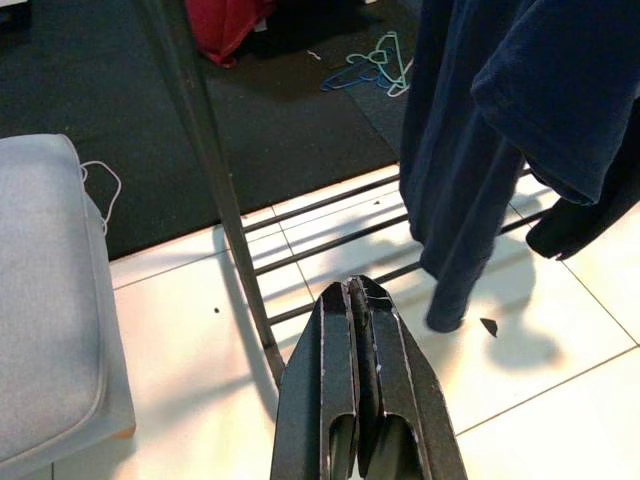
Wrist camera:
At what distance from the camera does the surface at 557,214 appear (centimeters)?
roughly 70.1 cm
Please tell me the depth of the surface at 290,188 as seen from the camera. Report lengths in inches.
roughly 42.0 in
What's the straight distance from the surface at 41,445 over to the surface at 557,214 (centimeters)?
roughly 80.6 cm
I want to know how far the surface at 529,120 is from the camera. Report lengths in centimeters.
roughly 26.5 cm
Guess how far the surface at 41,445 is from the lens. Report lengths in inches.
roughly 17.0 in
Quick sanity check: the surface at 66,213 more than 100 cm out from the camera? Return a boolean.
false
